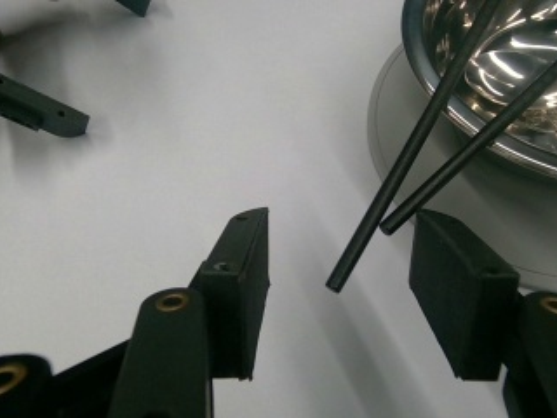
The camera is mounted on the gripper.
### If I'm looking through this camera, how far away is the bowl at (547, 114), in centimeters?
15.8 cm.

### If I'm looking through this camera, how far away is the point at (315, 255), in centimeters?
16.1 cm.

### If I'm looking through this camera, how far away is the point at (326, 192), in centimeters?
17.3 cm.

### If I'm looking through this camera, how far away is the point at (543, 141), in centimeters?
15.4 cm.

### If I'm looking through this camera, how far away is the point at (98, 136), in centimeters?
21.5 cm.

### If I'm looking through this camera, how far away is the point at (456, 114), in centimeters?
11.6 cm.

